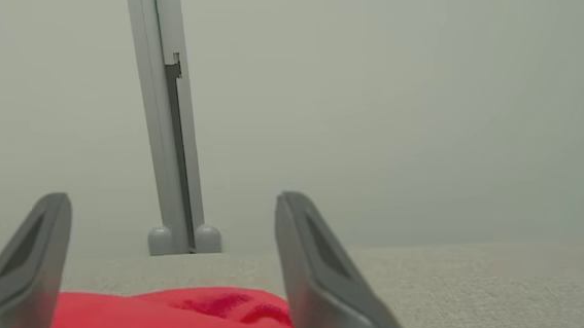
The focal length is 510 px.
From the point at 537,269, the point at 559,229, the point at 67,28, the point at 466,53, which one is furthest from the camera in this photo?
the point at 559,229

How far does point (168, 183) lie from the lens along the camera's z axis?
0.753m

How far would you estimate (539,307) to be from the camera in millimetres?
376

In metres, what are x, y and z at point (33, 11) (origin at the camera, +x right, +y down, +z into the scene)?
(-0.350, -0.212, 0.641)

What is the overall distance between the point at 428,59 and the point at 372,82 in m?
0.074

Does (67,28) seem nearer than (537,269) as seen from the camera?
No

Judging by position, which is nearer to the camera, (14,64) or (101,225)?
(14,64)

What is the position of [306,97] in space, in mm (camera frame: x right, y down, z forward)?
(17, -91, 718)

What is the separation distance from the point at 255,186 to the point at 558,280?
42.5cm

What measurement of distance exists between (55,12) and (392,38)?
449mm

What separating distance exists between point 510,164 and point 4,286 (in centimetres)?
77.3

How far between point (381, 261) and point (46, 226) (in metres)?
0.377

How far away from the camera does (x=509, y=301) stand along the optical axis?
38.2cm

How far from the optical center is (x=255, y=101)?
0.715m

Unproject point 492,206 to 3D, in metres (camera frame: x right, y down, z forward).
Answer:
(0.270, 0.059, 0.792)

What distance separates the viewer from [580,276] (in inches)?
16.43

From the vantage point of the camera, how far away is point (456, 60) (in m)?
0.716

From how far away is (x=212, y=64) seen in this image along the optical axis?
2.271 feet

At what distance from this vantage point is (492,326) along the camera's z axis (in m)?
0.352

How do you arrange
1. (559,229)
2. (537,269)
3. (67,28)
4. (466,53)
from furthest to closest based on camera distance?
1. (559,229)
2. (466,53)
3. (67,28)
4. (537,269)

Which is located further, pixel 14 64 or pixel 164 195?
pixel 164 195

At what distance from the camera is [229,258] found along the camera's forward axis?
1.449 feet

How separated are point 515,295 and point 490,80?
1.324ft
